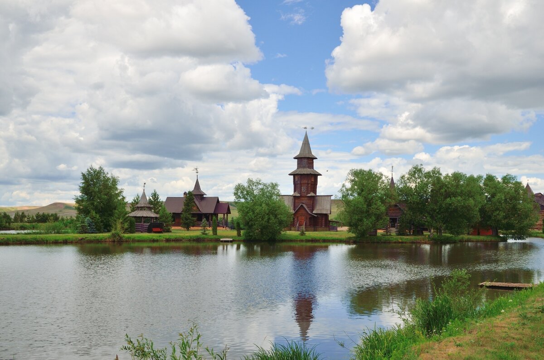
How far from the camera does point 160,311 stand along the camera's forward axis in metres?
20.8

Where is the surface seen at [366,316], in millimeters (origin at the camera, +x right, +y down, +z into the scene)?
(4347, 6326, 20078)

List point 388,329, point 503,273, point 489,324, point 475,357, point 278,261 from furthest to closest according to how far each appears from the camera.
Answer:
point 278,261 → point 503,273 → point 388,329 → point 489,324 → point 475,357

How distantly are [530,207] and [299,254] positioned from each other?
43.9 m

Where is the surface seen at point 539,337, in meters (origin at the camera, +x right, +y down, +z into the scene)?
(7.27, 4.29, 11.80)

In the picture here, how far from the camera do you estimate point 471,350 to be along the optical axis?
1122 cm

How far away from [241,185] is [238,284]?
39876mm

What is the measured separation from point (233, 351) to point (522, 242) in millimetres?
68122

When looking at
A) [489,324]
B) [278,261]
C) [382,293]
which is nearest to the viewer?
[489,324]

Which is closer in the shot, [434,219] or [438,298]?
[438,298]

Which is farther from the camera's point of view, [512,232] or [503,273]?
[512,232]

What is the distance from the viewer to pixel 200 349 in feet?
50.5

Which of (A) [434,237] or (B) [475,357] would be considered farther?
(A) [434,237]

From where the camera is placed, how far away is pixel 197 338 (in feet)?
36.3

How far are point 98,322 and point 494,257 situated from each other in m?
40.4

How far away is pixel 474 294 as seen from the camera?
2303 cm

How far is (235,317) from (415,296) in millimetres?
10468

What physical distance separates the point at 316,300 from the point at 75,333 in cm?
1213

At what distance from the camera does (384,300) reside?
77.0 ft

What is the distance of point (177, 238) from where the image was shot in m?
61.8

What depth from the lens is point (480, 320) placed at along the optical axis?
14.4m

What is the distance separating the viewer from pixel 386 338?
45.0 feet

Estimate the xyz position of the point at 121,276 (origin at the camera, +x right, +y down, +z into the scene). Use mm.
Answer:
(-10732, 6907, 30938)
